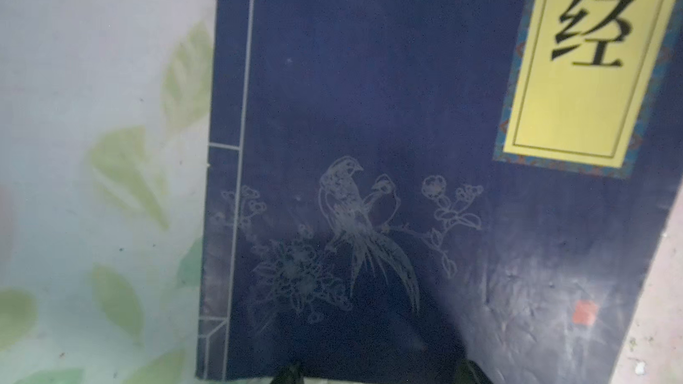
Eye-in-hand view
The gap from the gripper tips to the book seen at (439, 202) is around five centimetres.
